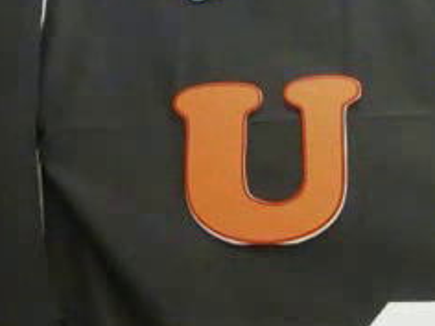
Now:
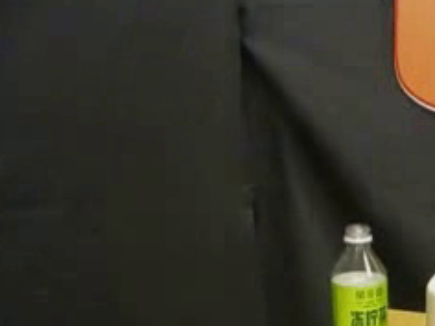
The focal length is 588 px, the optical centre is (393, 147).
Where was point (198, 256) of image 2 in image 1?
out of view
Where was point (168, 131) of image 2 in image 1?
out of view
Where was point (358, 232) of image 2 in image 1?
out of view
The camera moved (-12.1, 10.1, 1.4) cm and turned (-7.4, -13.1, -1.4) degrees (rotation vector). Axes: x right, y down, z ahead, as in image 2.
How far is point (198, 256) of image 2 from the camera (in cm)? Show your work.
In image 1: out of view, so can't triangulate
Estimated depth ≈ 89.1 cm
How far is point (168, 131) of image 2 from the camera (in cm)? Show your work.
In image 1: out of view, so can't triangulate
Estimated depth ≈ 85.7 cm
